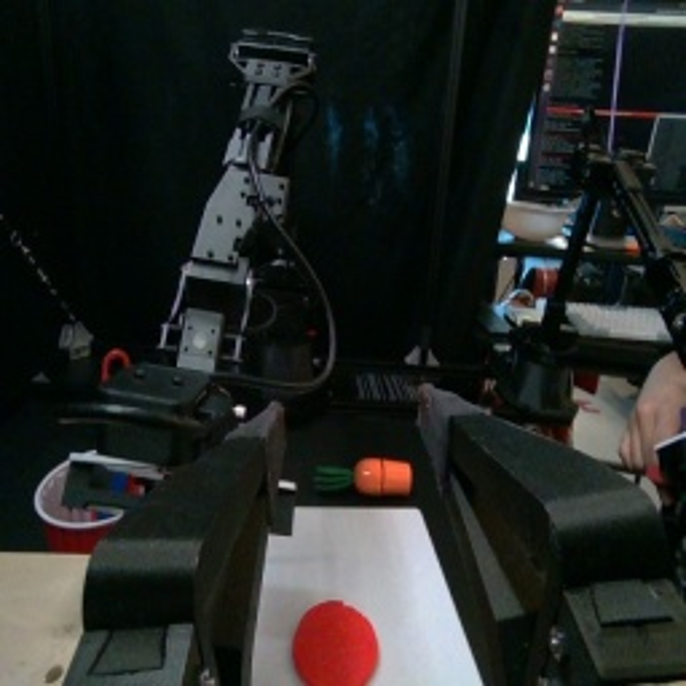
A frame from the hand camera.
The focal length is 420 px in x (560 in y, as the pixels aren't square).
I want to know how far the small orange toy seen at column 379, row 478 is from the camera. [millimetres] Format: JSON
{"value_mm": 528}
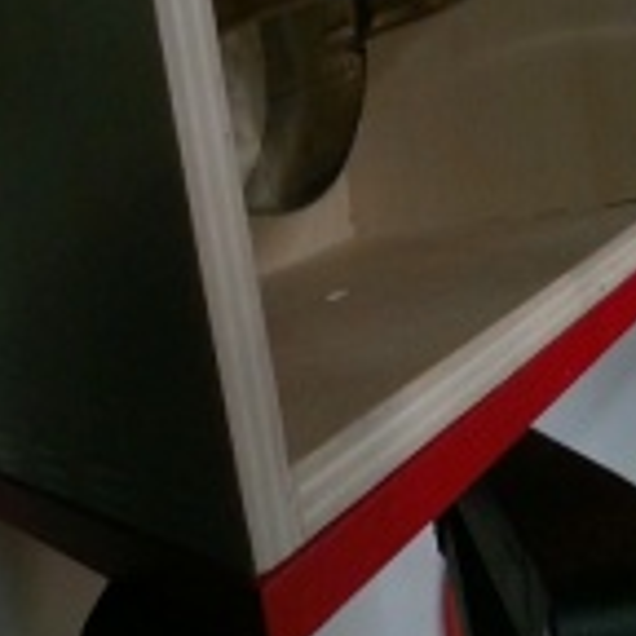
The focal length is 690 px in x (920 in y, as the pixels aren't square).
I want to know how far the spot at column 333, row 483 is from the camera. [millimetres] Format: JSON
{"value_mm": 71}
